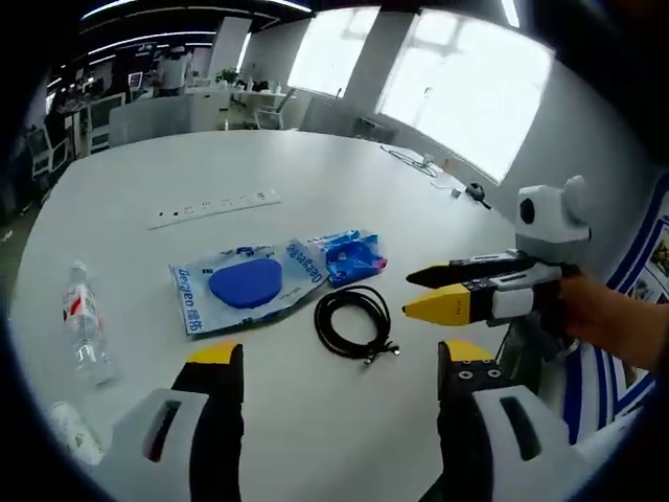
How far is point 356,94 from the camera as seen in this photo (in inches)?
98.24

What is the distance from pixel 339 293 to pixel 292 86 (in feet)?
14.98

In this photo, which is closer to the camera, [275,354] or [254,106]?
[275,354]

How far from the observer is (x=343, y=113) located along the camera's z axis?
179.1 cm

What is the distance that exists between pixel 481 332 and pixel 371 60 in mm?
3237

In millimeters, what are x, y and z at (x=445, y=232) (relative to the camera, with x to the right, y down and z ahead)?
(343, -51, 656)

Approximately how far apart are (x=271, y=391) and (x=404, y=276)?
1.049ft

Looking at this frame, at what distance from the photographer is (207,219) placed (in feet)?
1.18

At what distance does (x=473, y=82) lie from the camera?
1480 mm

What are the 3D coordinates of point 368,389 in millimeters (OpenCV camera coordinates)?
(35, 177, 234)

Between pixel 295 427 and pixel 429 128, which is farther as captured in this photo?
pixel 429 128

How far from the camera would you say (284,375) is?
0.22m

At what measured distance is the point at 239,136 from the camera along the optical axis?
744 mm

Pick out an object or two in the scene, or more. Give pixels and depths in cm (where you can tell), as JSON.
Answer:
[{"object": "large white round counter", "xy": [314, 158], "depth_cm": 75.9}, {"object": "plastic water bottle", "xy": [84, 331]}, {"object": "smaller blue wipes pack", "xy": [354, 257], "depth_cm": 39.6}, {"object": "long white power strip", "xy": [214, 207], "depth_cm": 38.9}, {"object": "coiled black cable", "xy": [354, 322]}]

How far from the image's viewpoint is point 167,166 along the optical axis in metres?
0.44

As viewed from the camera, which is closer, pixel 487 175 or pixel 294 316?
pixel 294 316

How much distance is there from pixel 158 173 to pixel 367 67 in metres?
3.02

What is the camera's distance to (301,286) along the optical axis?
304mm
